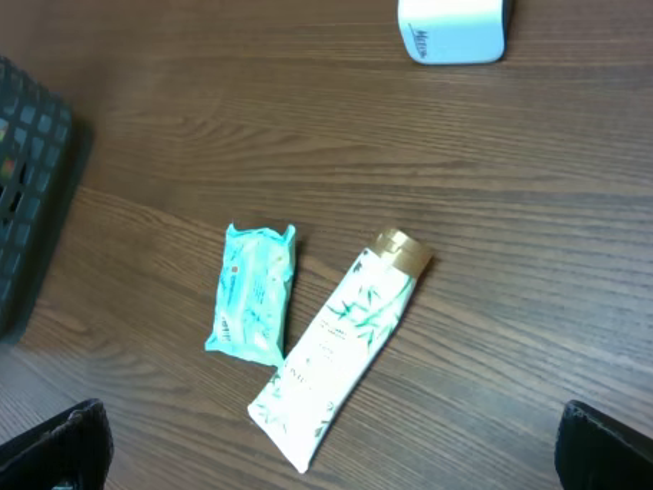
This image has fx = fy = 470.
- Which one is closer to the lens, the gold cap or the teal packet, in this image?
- The gold cap
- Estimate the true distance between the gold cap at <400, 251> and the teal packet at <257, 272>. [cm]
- About 14.2 cm
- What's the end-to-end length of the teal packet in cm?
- About 12.1 cm
